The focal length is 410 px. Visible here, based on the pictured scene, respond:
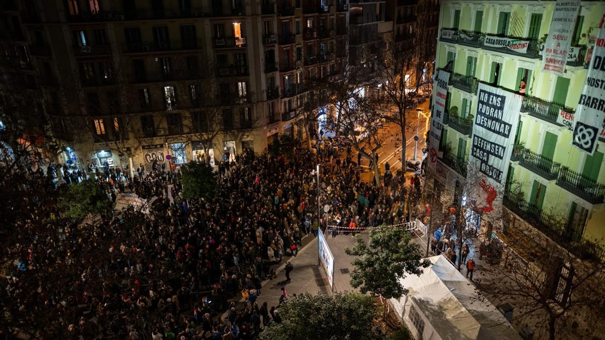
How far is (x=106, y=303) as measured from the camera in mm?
17094

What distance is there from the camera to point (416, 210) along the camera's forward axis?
25984 millimetres

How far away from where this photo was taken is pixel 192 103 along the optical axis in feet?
112

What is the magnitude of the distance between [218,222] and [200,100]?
13.6 m

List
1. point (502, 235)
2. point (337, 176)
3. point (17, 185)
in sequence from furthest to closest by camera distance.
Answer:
point (337, 176) → point (502, 235) → point (17, 185)

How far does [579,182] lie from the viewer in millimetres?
17891

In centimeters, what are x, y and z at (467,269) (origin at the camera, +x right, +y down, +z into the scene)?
(841, 508, 2092)

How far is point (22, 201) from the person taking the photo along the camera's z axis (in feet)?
47.3

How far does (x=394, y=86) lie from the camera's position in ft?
101

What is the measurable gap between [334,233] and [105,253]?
12.9 m

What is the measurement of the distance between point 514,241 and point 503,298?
3.32 m

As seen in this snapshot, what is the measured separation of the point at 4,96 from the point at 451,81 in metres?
26.7

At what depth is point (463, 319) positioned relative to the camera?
48.9 feet

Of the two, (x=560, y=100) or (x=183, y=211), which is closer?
(x=560, y=100)

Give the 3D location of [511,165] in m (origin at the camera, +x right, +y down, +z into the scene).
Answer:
(11.11, -0.24, 21.84)

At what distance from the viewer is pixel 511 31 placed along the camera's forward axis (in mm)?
20984

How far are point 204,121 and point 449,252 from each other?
2297 centimetres

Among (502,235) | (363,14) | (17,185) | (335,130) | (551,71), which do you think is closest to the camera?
(17,185)

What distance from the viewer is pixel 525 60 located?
20.0 metres

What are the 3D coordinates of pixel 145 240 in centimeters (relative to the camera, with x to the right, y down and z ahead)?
(-815, 365, 2141)

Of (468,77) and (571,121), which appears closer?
(571,121)

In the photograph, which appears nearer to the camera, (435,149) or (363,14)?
(435,149)

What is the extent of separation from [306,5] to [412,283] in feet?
111
